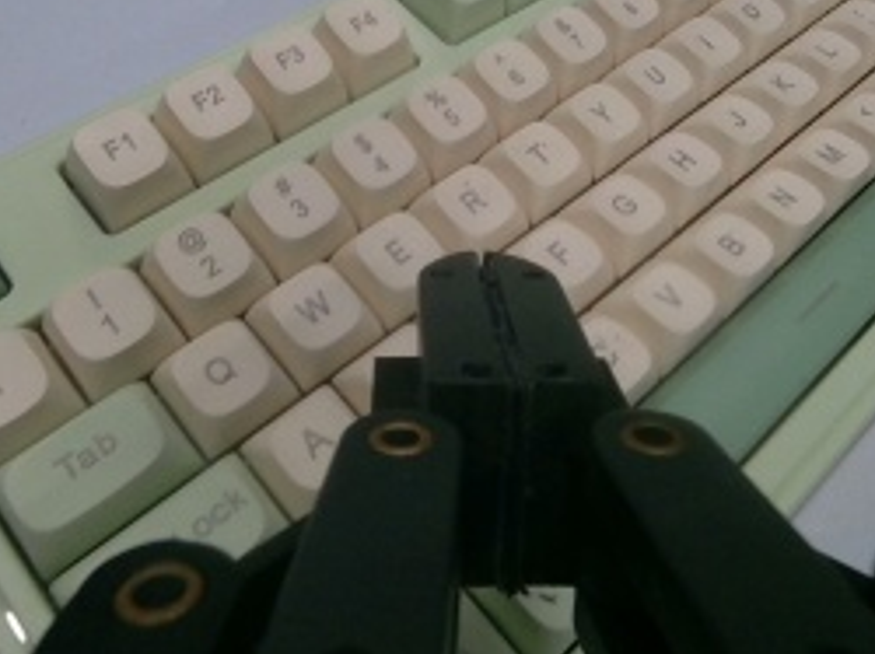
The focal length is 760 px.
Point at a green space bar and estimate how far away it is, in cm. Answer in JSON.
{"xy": [736, 386], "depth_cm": 13.1}
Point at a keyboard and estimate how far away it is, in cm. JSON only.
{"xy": [740, 89], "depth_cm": 17.2}
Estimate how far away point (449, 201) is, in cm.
14.4
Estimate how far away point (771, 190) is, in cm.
15.4
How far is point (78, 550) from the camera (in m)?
0.110
